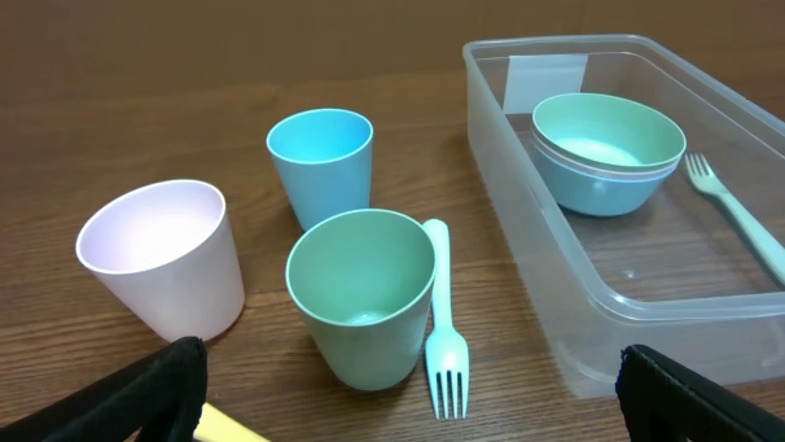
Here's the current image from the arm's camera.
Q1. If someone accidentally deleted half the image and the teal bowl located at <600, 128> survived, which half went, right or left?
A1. Left.

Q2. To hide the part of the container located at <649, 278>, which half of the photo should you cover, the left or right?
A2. Right.

